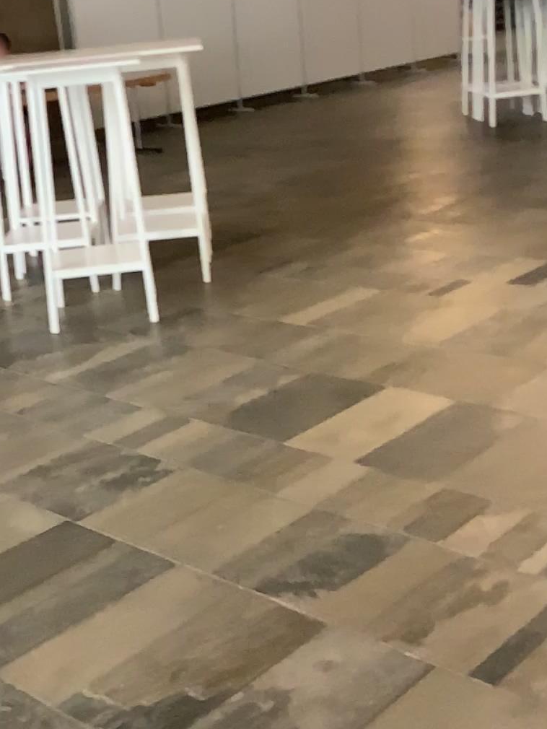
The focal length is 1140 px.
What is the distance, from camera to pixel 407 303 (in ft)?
16.3

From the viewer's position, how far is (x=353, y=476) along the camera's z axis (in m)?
3.43

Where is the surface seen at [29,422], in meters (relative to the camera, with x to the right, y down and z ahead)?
(-0.87, 0.21, 4.03)

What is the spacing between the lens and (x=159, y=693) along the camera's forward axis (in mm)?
2464

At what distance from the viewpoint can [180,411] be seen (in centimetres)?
403

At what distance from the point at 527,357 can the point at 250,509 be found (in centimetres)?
146

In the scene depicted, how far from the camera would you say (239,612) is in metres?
2.76

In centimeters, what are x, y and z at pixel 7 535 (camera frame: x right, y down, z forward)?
(-76, 49, 323)

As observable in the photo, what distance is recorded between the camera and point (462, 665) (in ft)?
8.16

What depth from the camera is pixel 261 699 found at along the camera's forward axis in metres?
2.43

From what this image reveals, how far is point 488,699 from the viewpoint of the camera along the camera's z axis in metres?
2.37

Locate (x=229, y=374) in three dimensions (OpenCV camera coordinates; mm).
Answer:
(-170, 36, 4353)

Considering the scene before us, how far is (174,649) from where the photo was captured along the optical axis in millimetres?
2621
